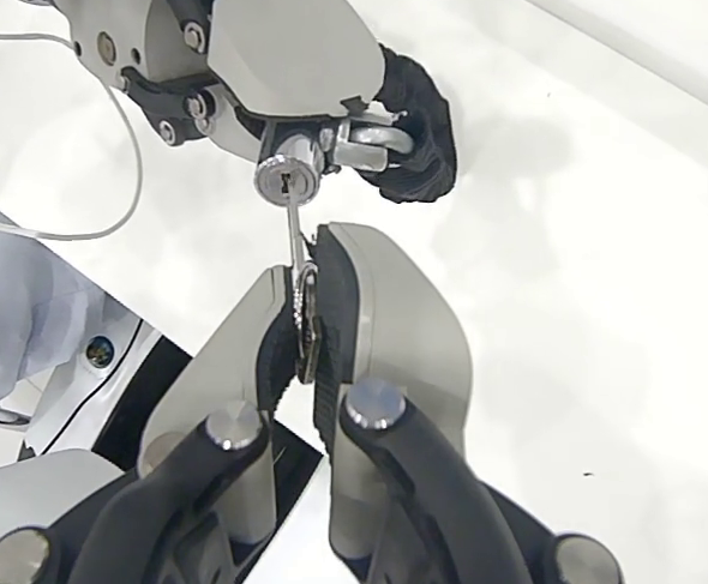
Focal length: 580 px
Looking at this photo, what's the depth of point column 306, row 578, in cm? approximately 81.1 cm
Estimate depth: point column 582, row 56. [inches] approximately 15.6 in
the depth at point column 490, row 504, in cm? approximately 7.6 cm
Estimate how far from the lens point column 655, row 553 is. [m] approximately 0.442 m
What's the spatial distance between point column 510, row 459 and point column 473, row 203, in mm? approximately 203 mm
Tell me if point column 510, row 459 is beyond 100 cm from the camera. nope
